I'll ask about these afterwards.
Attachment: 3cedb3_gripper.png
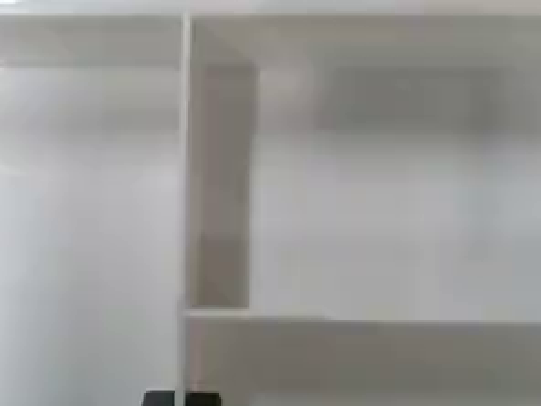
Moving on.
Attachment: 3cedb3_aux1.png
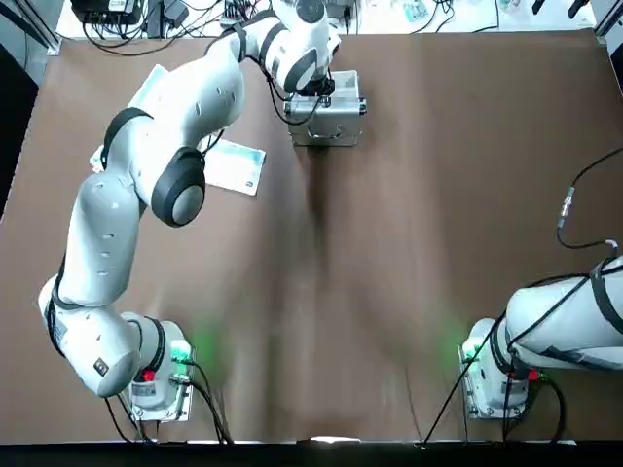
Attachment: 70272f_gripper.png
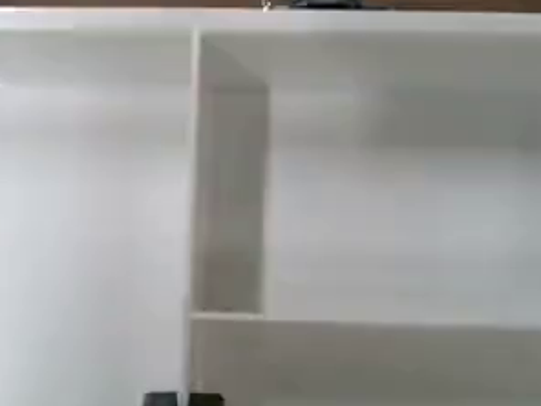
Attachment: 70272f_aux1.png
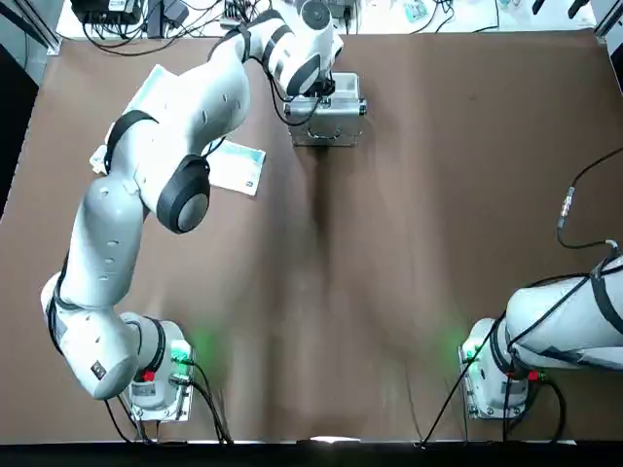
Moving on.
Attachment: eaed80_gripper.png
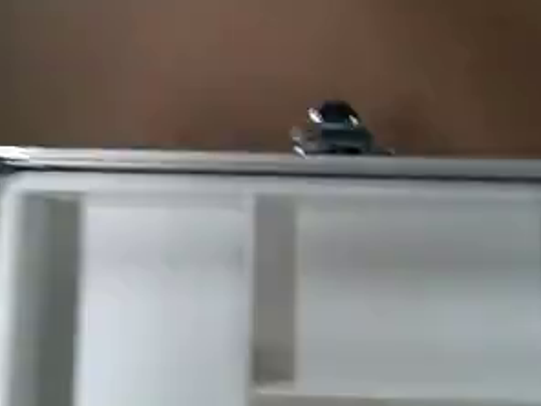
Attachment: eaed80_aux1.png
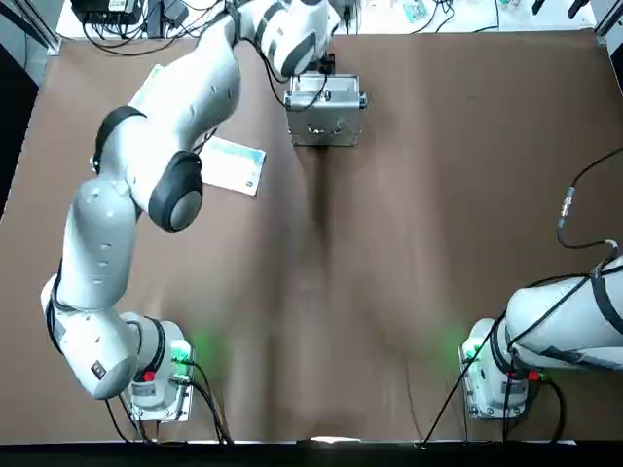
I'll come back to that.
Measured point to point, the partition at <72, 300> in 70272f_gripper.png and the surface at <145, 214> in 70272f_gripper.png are 3 cm apart.
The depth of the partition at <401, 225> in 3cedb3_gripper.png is 19 cm.
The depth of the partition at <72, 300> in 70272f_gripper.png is 19 cm.
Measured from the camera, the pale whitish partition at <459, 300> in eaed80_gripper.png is 27 cm away.
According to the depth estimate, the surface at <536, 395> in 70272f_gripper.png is 19 cm from the camera.
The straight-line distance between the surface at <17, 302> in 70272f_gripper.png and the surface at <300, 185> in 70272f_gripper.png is 8 cm.
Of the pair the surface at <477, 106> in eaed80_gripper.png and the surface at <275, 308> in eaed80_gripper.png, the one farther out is the surface at <477, 106> in eaed80_gripper.png.
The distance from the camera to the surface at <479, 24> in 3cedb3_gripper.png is 17 cm.
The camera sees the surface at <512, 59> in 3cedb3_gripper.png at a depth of 19 cm.
